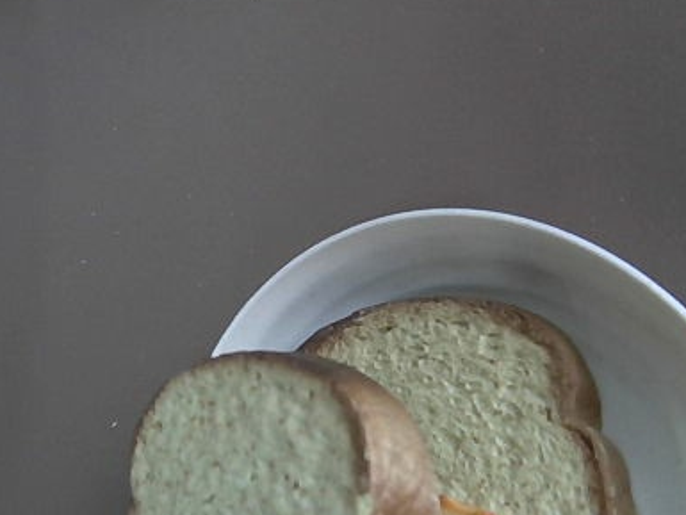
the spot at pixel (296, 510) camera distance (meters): 0.146
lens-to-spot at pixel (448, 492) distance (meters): 0.222
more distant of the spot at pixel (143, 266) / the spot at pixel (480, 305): spot at pixel (143, 266)
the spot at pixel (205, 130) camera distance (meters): 0.339
